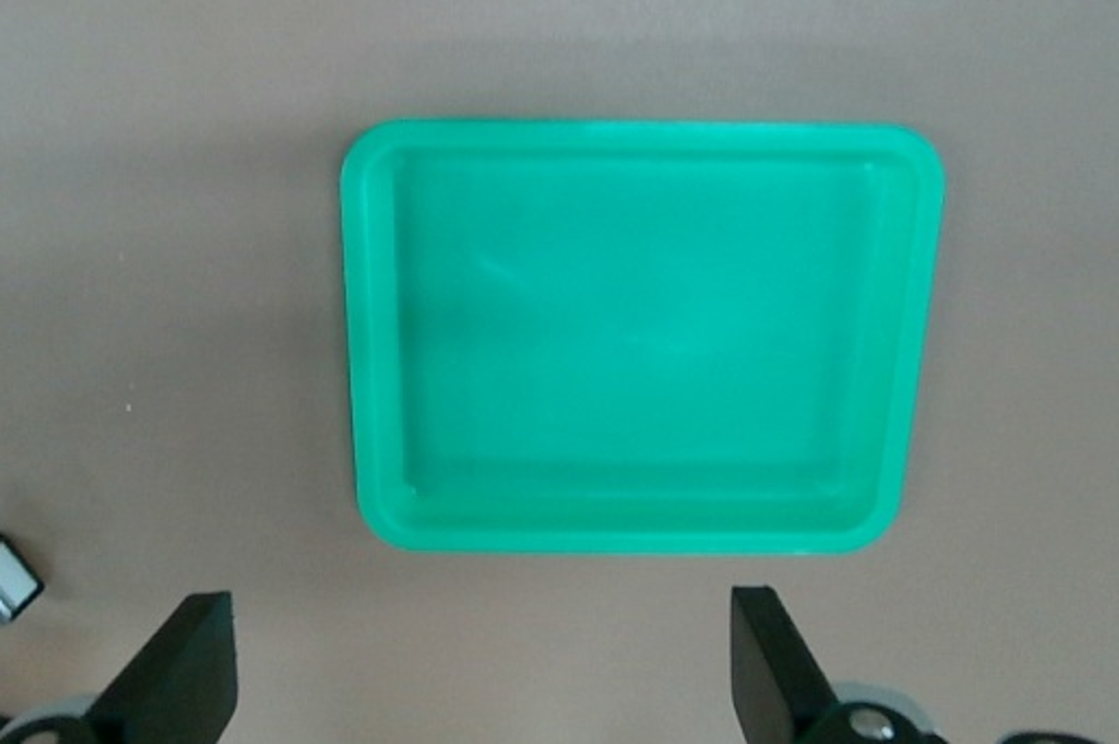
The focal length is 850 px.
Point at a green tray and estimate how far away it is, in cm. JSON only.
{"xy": [636, 336], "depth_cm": 51.5}
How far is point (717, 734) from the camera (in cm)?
59.4
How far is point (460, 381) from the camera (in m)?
0.523
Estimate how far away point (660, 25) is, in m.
0.466
